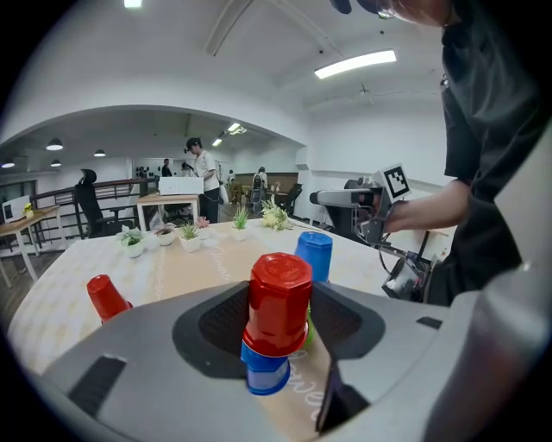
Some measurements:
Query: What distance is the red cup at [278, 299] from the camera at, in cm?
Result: Somewhere near 7.9 cm.
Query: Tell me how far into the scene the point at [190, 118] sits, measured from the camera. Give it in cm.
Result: I'd estimate 357.5 cm.
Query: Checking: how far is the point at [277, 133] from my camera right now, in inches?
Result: That's 102.8 in.
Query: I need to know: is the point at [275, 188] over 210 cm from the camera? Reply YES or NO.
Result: YES
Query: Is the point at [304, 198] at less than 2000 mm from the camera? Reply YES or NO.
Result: NO
